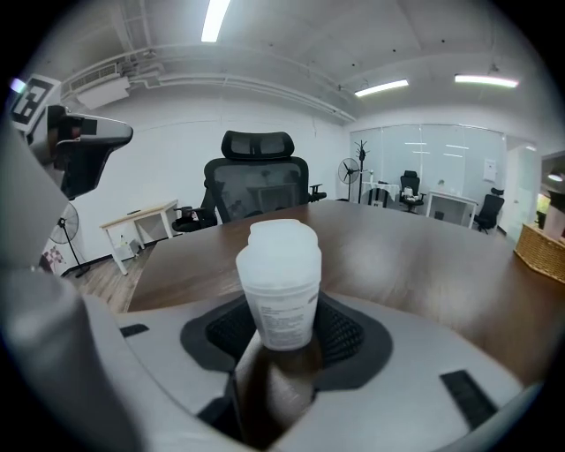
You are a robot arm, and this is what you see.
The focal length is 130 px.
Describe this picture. A wide-angle view from a gripper shows a white container between its jaws, with a brown table, dark office chairs, desks and fans in a white-walled office.
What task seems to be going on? A gripper seems to be holding or picking up a white labelled container at a table.
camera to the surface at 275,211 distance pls About 0.52 m.
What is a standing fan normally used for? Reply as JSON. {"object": "standing fan", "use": "moving air to cool people or a room"}
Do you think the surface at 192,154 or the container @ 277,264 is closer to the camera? The container @ 277,264 is closer.
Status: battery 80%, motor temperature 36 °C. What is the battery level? The battery level is 80%.
